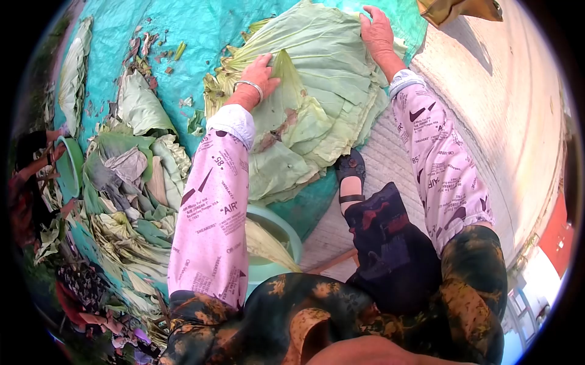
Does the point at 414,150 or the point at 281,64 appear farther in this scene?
the point at 281,64

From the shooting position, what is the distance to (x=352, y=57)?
35.6 cm

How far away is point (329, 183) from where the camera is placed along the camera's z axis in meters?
0.550

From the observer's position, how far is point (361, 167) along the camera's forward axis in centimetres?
49.4

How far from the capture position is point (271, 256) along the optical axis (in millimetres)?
567

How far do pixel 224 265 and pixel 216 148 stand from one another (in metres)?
0.157

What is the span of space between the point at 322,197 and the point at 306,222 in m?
0.099

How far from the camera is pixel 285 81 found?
0.383m

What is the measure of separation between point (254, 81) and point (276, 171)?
233 millimetres

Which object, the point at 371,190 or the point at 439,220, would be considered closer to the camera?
the point at 439,220

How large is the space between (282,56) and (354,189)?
389mm

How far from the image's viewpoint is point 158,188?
48.0cm

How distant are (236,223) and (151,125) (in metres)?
0.392

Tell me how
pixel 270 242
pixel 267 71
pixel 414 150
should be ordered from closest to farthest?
1. pixel 414 150
2. pixel 267 71
3. pixel 270 242

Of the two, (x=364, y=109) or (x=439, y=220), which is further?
(x=364, y=109)

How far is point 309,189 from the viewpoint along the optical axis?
553 millimetres

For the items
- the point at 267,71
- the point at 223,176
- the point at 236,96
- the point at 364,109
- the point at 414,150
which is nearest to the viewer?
the point at 223,176

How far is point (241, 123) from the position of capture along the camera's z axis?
0.269 metres

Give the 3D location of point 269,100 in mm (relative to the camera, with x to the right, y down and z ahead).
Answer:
(-54, -184, 391)

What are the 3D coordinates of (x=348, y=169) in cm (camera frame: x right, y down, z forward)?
(14.8, -3.3, 49.1)

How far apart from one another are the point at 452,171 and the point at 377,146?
34.4 centimetres

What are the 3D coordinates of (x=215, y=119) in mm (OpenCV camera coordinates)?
(-121, -96, 261)

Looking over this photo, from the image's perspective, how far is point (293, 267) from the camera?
55.4 centimetres
